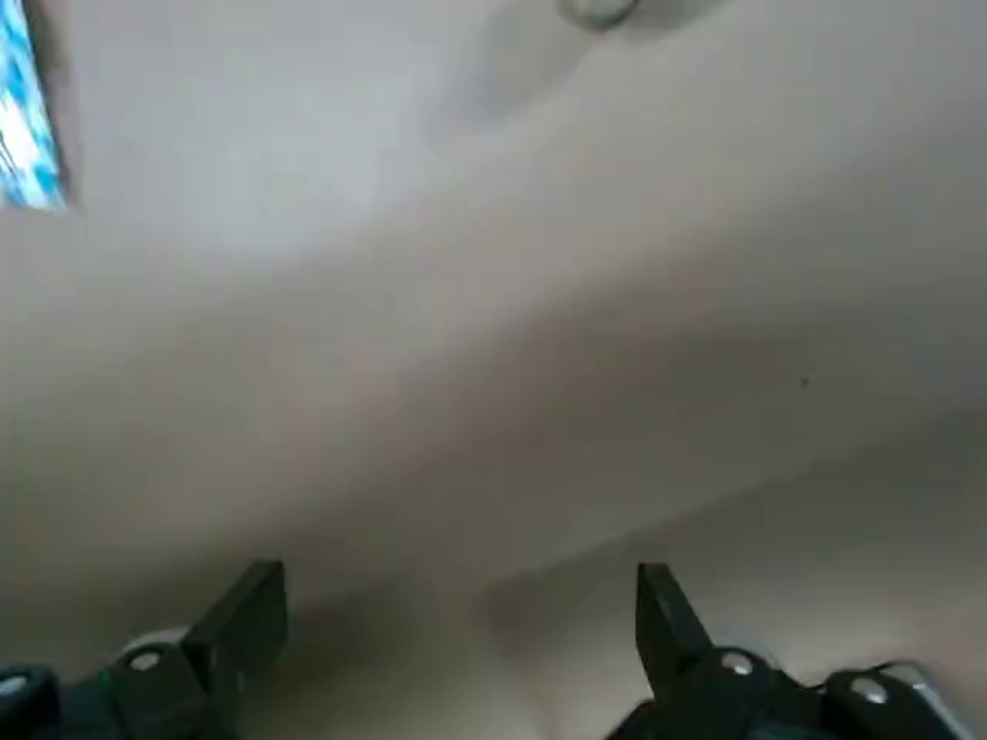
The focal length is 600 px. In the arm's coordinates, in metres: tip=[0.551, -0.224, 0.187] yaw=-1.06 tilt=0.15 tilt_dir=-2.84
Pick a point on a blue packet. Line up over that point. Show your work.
Blue packet: at (28, 162)
Where the gripper would land: (497, 378)
Offset right in the image ≈ -0.250 m
Offset up in the image ≈ 0.119 m
Image right, in the arm's axes = (cos(yaw), sin(yaw)) = (cos(-1.06), sin(-1.06)) = (0.489, -0.872)
Image up, in the arm's axes = (-sin(yaw), cos(yaw)) = (0.872, 0.489)
Move = offset right · image right + offset up · image up = -0.250 · (0.489, -0.872) + 0.119 · (0.872, 0.489) = (-0.018, 0.276) m
New position = tip + move = (0.551, -0.224) + (-0.018, 0.276) = (0.533, 0.052) m
Length of the move = √((-0.018)² + 0.276²) = 0.277 m
Lined up to begin with (within 0.02 m)? 0.277 ≥ 0.02, so no
